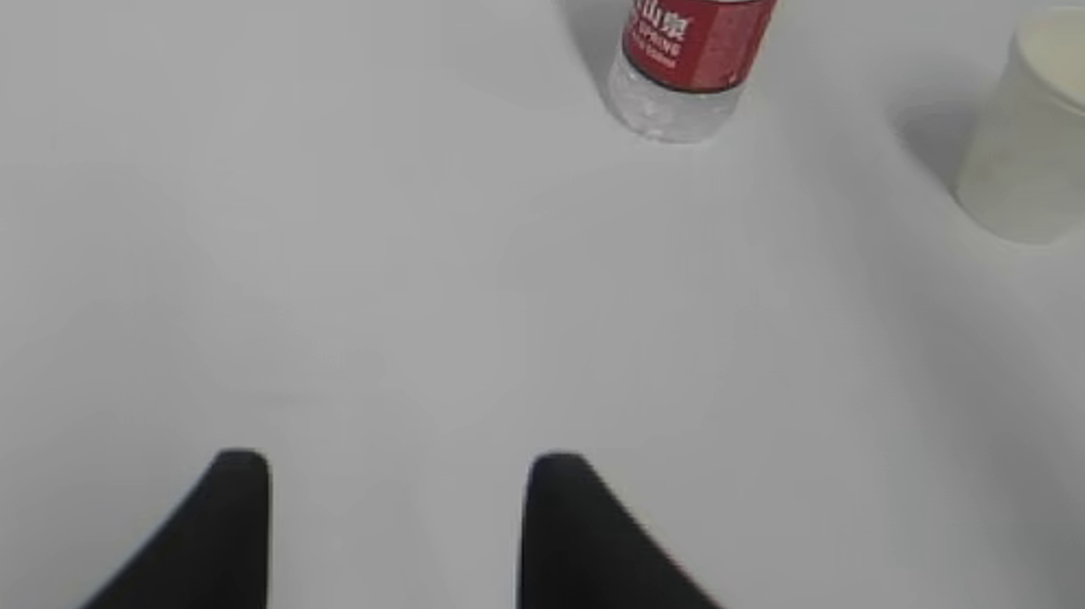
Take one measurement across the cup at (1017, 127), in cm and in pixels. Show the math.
Real span: about 9.3 cm
Edges: (1017, 29), (1017, 241)
Span in pixels = 241 - 29 = 212 px
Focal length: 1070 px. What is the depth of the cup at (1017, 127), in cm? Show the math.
Distance = focal length * real span / span in pixels = 1070 * 9.3 / 212 = 46.9 cm
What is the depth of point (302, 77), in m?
0.532
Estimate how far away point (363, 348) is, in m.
0.422
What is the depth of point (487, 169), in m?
0.494
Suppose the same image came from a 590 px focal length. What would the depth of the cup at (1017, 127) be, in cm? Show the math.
Distance = focal length * real span / span in pixels = 590 * 9.3 / 212 = 25.9 cm
